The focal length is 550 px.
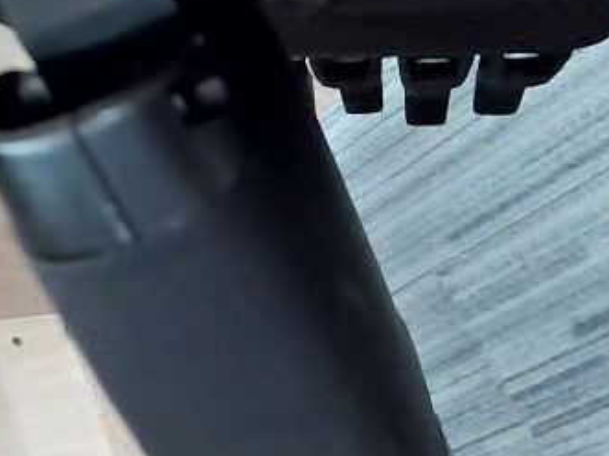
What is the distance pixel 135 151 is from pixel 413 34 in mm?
39

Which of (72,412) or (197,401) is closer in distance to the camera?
(197,401)

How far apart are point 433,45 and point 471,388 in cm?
58.1

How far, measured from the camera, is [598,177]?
0.535m

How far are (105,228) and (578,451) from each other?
0.612 m

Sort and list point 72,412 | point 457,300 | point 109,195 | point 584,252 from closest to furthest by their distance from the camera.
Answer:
point 109,195 < point 584,252 < point 457,300 < point 72,412

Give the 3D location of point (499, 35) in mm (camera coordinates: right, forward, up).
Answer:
(24, 67, 24)

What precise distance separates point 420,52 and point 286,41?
19mm

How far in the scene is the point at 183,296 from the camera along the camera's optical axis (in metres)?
0.049

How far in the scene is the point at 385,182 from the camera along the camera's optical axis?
2.112 ft

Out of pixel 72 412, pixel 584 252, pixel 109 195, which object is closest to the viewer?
pixel 109 195

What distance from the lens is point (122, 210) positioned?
0.151 ft

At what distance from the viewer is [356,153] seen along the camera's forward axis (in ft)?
2.177

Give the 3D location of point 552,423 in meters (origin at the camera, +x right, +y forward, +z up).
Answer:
(0.253, 0.551, -0.198)

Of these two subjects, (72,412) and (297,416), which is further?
(72,412)

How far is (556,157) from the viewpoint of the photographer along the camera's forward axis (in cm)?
55.4

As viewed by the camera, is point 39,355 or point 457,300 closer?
point 457,300

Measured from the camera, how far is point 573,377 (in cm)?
54.3

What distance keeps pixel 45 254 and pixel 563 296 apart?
0.580 metres

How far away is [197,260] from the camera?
4.8 centimetres

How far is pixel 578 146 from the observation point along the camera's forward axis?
544 mm

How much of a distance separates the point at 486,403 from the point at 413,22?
59.0 centimetres

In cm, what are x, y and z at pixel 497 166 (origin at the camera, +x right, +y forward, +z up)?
(21.0, 58.2, 6.7)
